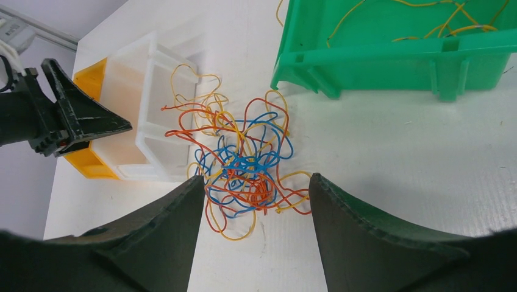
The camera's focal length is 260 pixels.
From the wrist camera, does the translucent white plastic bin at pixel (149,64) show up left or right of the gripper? Left.
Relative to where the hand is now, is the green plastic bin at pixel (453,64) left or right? Right.
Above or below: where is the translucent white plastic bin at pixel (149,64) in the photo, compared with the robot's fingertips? Above.
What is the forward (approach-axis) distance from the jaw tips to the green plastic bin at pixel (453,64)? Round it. ~2 in.
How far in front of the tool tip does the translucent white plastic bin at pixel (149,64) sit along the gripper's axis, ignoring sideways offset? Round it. ~8 in.
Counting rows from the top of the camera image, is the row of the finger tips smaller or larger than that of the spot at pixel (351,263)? Smaller.
